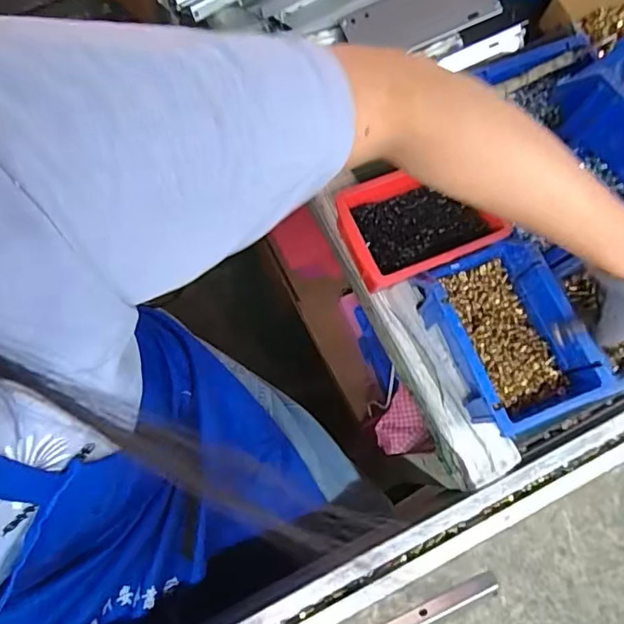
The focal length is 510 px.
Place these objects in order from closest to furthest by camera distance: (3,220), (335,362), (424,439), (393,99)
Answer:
1. (3,220)
2. (393,99)
3. (424,439)
4. (335,362)

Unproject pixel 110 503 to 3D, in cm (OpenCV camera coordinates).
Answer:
(-21.8, 20.7, 53.8)

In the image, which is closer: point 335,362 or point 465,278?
point 465,278

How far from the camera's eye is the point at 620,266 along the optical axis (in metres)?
0.345

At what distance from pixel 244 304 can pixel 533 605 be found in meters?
0.799

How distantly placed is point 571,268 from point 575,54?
0.223 metres

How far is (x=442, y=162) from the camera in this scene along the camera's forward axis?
0.316 m

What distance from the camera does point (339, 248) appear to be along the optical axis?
514mm

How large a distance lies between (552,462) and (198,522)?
37.6 centimetres

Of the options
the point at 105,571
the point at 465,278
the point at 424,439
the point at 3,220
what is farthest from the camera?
the point at 424,439

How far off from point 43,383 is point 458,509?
39.4 centimetres

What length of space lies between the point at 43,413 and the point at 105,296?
65mm

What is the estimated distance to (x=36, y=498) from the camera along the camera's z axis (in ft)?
0.808

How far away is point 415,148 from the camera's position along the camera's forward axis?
0.308 meters

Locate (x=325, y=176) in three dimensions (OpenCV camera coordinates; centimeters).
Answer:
(0.7, -7.6, 28.2)

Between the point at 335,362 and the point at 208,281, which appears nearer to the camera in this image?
the point at 335,362

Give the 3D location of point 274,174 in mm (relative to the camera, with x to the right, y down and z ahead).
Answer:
(-19, -70, 257)

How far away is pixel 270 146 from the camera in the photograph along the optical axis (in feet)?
0.807

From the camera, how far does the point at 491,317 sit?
480 mm

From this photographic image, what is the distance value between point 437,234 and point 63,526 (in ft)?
1.607

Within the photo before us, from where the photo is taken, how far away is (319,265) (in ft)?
3.043

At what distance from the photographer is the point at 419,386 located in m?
0.492
